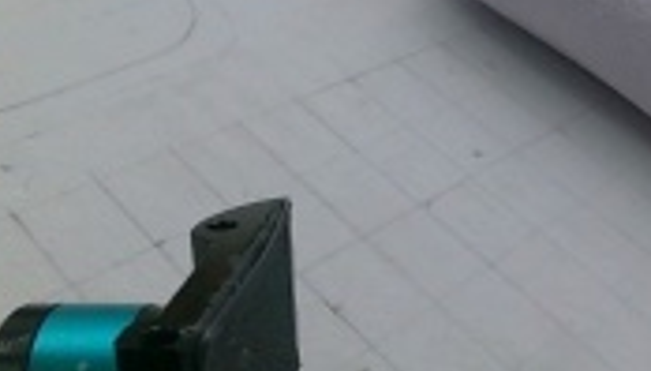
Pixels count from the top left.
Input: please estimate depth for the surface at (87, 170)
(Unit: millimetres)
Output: 195 millimetres
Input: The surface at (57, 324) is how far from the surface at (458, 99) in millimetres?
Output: 170 millimetres
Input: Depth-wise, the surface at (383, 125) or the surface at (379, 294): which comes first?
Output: the surface at (379, 294)
